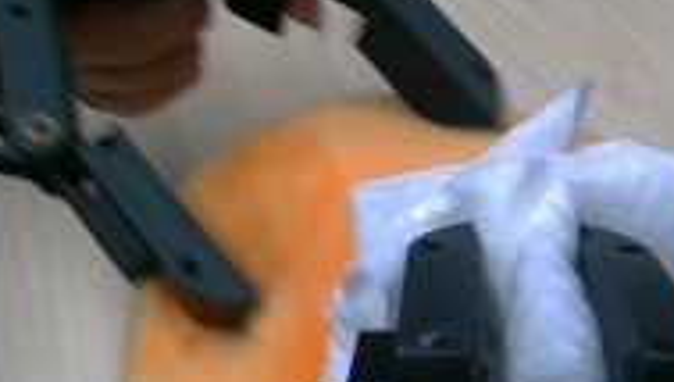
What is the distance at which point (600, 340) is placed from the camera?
7.8cm

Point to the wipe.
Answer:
(547, 248)

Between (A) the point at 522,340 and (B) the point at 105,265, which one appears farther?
(B) the point at 105,265

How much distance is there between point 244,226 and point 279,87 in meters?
0.202

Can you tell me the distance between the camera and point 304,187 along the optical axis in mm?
132

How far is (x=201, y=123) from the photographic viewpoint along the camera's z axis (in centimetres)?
31.8

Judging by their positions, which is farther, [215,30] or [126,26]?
[215,30]

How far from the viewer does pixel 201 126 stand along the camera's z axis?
0.317m

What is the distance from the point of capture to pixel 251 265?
0.413 feet

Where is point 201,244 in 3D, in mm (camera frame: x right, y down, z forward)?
(-20, 8, 123)

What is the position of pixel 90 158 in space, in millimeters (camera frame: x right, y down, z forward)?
(-42, -5, 142)

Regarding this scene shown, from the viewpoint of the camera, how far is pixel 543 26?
32.9 centimetres

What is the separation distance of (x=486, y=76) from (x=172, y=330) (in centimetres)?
8.0

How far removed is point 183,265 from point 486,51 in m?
0.230

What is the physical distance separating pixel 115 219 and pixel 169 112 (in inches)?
7.46

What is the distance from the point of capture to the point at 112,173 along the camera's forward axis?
0.141 metres

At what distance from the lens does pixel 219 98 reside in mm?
329

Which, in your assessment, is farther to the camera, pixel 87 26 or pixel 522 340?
pixel 87 26
